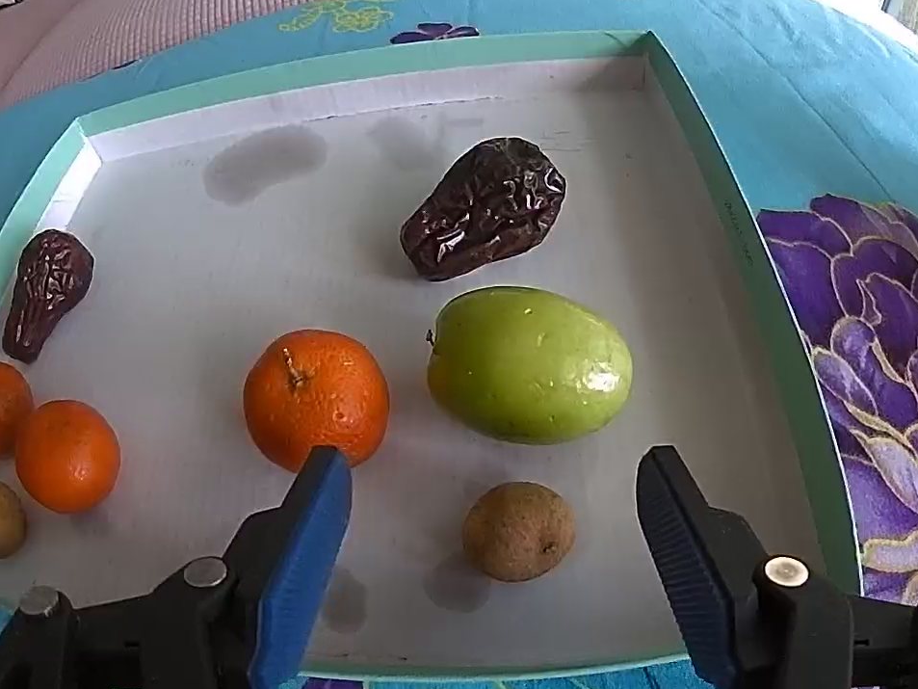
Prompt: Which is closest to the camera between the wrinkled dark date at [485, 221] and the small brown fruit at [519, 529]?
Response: small brown fruit

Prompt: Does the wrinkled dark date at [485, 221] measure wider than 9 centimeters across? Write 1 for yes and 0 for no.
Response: 0

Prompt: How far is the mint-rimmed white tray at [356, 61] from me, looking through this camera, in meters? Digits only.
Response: 0.239

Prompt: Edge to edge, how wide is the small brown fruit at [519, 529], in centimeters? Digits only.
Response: 2.7

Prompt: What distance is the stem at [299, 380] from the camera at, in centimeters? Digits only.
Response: 13.9

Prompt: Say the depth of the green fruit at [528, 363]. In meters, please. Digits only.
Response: 0.133

